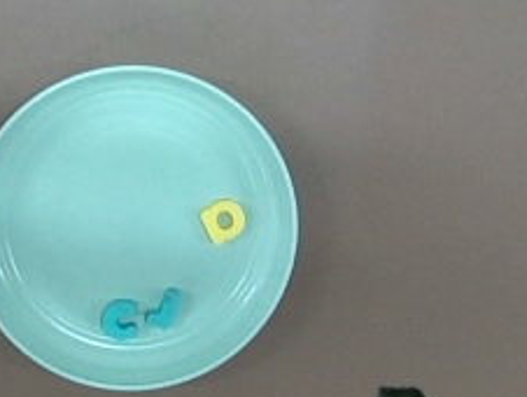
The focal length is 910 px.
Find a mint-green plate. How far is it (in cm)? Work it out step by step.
Pixel: (94, 185)
Edge pixels: (131, 68), (131, 388)
Apparent span = 388 − 68 = 320 px
Actual span ≈ 19.5 cm
Distance = focal length × actual span ÷ apparent span = 910 × 19.5 ÷ 320 = 55.5 cm
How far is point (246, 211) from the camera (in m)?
0.561
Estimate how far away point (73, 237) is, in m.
0.558
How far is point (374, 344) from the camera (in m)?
0.582
